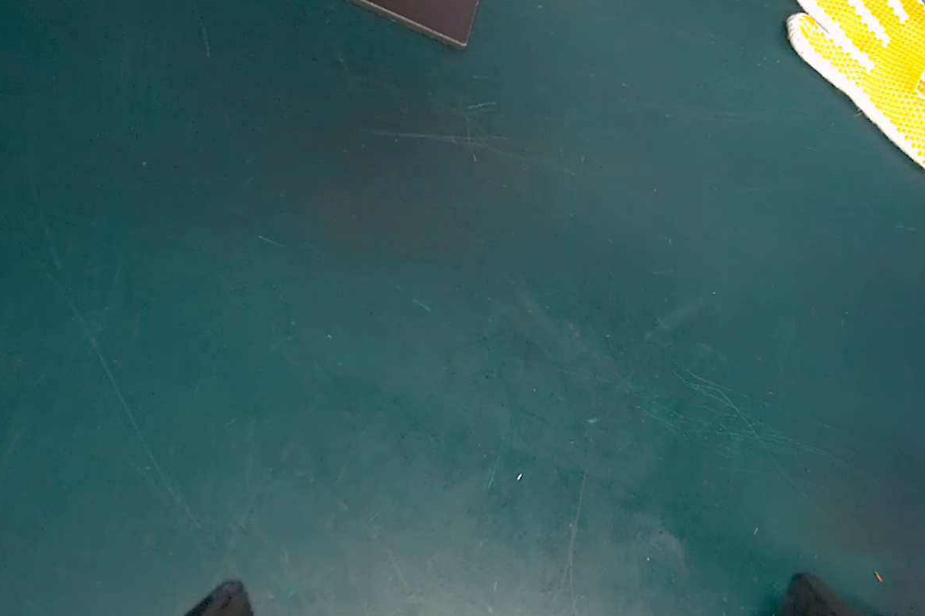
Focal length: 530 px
[INFO] the yellow glove sideways distance from gripper: right by 9.8 in
[INFO] the yellow glove height off gripper centerline, wrist view: up by 2.1 in
[INFO] axial distance tip to the yellow glove: 12.2 in
